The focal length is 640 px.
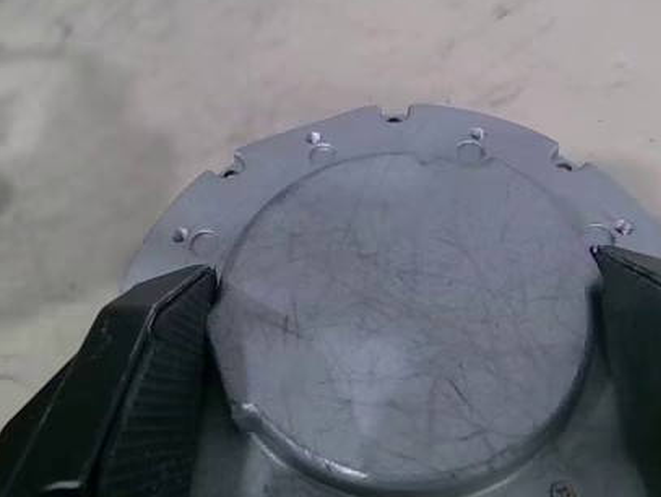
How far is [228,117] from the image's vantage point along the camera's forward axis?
165 mm

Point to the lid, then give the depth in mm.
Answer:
(405,324), 96 mm

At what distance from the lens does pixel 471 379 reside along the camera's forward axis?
9.1 centimetres

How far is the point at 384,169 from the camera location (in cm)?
11.2

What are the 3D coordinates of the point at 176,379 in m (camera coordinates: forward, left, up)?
(0.085, 0.020, -0.017)

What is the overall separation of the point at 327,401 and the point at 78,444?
0.119 feet

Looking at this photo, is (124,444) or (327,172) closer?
(124,444)

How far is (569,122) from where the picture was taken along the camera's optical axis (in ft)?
0.480

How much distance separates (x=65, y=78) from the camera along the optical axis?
184 mm

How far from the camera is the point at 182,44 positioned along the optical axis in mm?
184

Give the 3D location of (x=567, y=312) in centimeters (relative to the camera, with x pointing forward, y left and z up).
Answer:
(9.6, -3.5, -1.0)

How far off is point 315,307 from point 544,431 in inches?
1.44

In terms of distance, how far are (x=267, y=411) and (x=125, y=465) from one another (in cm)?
2.6

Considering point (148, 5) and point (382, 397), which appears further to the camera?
point (148, 5)

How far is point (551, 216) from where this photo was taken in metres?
0.104

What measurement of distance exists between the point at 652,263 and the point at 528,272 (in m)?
0.017

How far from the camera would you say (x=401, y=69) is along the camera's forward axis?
16.4cm

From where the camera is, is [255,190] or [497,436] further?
[255,190]
